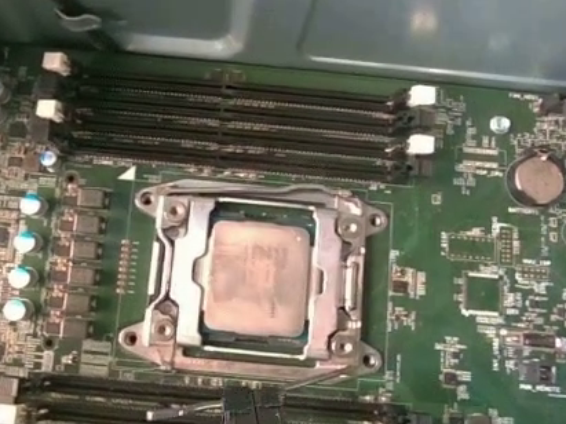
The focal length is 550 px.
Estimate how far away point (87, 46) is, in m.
0.235
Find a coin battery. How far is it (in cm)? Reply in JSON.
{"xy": [533, 181], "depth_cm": 22.2}
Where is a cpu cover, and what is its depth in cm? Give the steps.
Position in the image: (342, 277)
Opposite edges: (151, 276), (362, 286)
Size in pixels = √((362 - 151)² + (286 - 276)²) = 211 px
Physical size ≈ 8.3 cm
Depth = focal length · physical size / size in pixels = 550 · 8.3 / 211 = 21.6 cm
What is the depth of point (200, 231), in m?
0.215
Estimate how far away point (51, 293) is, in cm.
21.6
